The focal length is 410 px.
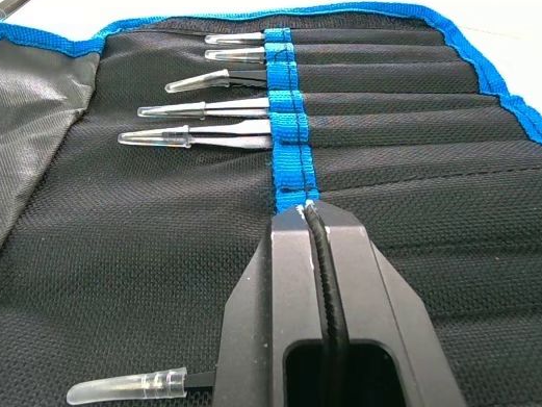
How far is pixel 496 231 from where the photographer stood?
0.364 ft

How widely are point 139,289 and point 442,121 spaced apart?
117mm

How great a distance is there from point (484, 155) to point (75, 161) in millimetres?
135

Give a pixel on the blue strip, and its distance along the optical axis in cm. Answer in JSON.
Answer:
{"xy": [287, 118], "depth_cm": 14.4}

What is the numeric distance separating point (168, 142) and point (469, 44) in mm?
140

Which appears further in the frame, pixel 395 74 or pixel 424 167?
pixel 395 74

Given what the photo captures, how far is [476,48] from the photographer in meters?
0.176

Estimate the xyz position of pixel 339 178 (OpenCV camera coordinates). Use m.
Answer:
(0.021, -0.008, 0.126)

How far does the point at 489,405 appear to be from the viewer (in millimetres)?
96

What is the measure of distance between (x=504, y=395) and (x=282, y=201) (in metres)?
0.072

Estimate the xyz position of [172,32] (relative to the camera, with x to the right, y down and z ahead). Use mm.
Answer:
(-48, -82, 194)

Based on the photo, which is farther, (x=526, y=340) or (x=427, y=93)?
(x=427, y=93)

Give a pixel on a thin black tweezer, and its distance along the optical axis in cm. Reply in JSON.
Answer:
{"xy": [334, 336], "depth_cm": 5.7}

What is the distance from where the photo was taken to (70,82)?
171mm

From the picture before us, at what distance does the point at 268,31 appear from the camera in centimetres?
18.8

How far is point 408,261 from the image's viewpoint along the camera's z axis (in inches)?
4.72

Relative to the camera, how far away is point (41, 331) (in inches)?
3.95

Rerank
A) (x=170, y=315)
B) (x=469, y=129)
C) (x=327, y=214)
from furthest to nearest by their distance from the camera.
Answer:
1. (x=469, y=129)
2. (x=170, y=315)
3. (x=327, y=214)

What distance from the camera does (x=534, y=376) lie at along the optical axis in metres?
0.098
